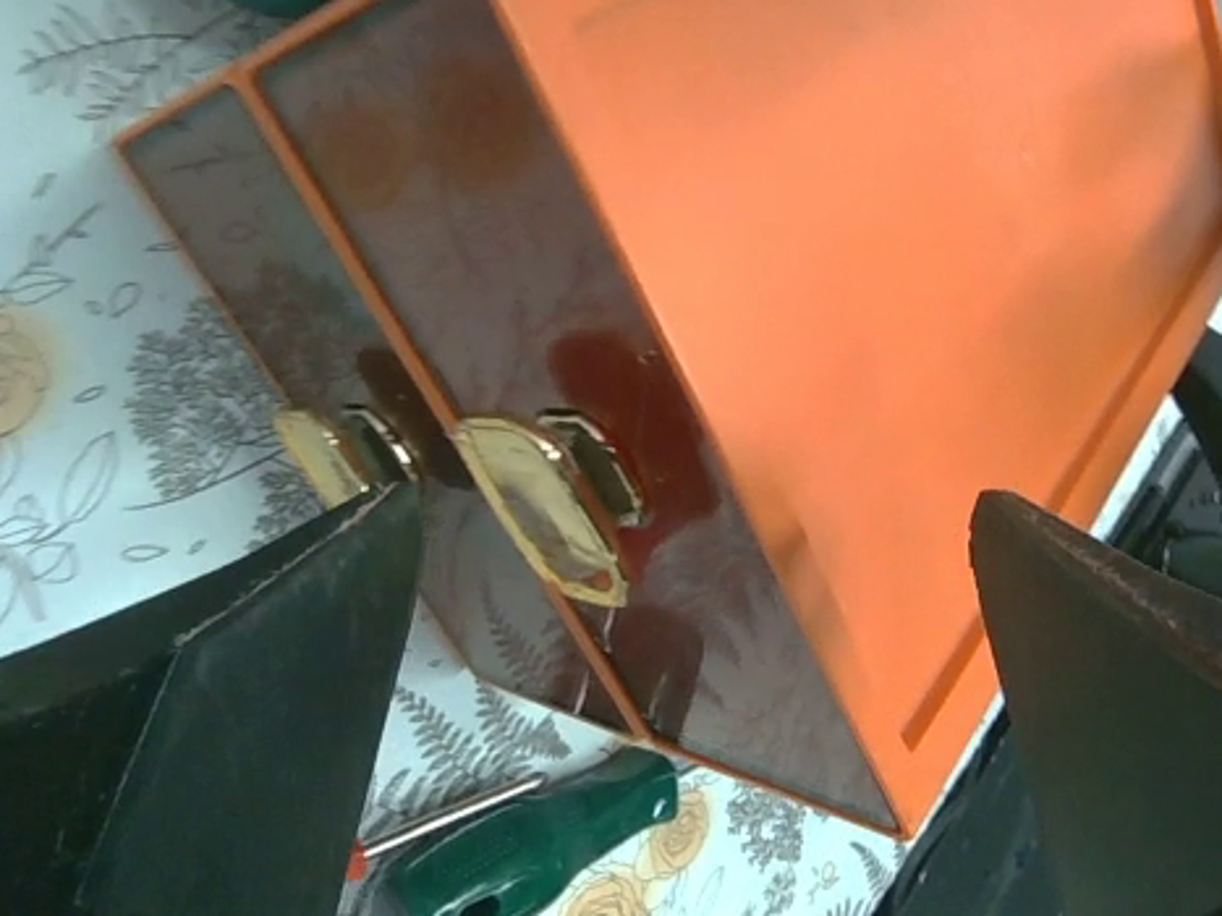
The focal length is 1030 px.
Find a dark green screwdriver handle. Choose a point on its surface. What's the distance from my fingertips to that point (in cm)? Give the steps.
Where the fingertips would meet: at (694, 510), depth: about 14.9 cm
Dark green screwdriver handle: at (495, 872), depth: about 26.1 cm
Forward = object depth - fingertip depth = 26.1 - 14.9 = 11.2 cm
Right of the fingertips: about -5.2 cm
Down from the fingertips: about 10.7 cm
Distance = sqrt(forward^2 + right^2 + down^2) = sqrt(11.2^2 + (-5.2)^2 + 10.7^2) = 16.3 cm
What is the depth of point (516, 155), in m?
0.14
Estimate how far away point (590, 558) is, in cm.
16.8
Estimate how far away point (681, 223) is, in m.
0.14
